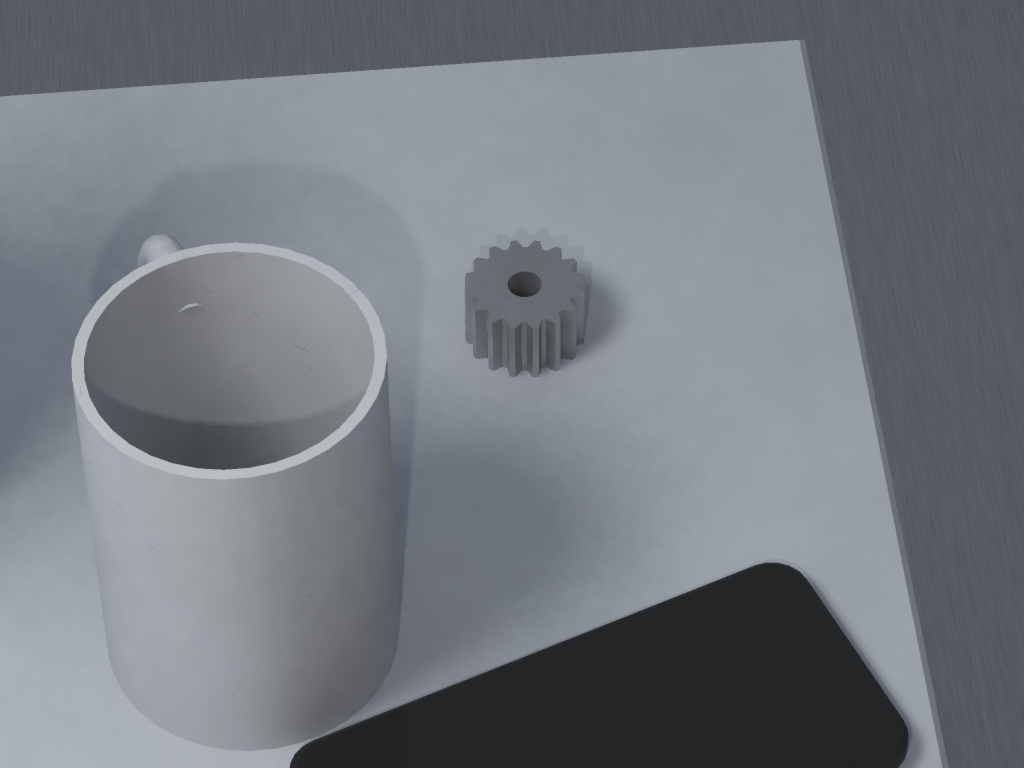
Let me know the depth of the gear at pixel (524, 308). Use centimetres. Answer: 115.7 cm
Depth check: which is nearer the camera, pixel (304, 390) or pixel (1014, 6)? Answer: pixel (304, 390)
Which one is more in the foreground, pixel (950, 713) or pixel (102, 210)? Answer: pixel (102, 210)
Estimate how far from the lens the mug at pixel (244, 553) is. Use centimetres. Answer: 102.3 cm
